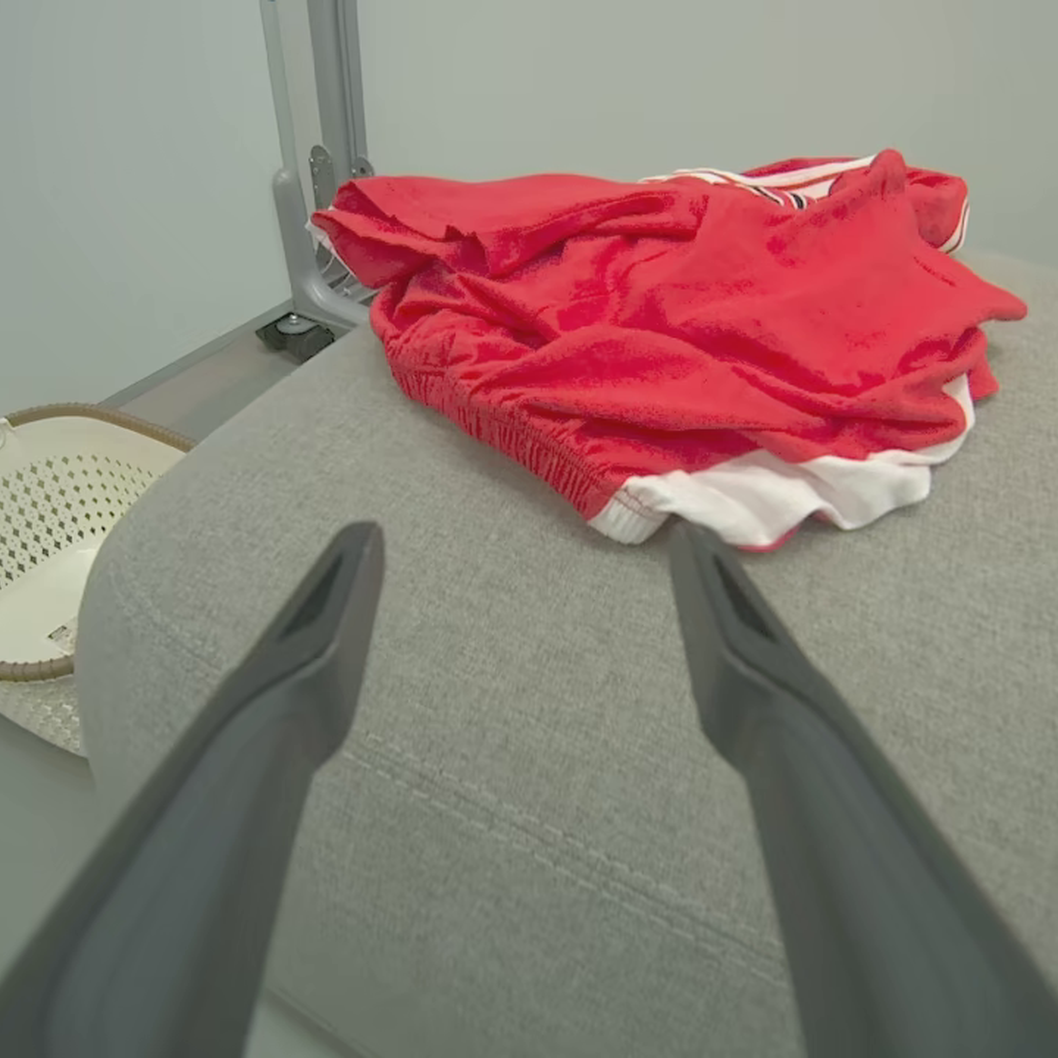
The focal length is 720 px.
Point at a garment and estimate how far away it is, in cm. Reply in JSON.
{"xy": [714, 413], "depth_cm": 22.7}
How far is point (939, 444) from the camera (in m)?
0.26
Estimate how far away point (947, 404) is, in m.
0.26
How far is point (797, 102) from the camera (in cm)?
72.6
